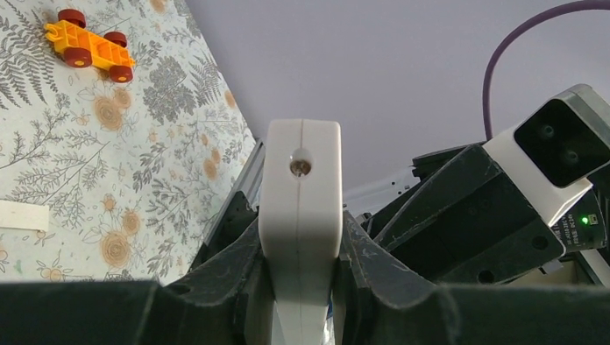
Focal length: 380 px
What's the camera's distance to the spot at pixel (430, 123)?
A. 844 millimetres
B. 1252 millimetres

A

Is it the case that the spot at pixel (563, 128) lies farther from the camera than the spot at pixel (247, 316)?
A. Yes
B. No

A

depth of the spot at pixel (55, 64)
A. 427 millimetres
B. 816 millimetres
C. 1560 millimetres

A

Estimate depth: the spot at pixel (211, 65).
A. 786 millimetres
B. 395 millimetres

A

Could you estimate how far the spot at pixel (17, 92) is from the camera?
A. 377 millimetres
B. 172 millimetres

A

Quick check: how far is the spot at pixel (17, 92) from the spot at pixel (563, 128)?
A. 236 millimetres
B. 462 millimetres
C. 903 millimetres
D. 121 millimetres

B

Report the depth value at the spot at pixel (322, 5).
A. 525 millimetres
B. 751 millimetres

B

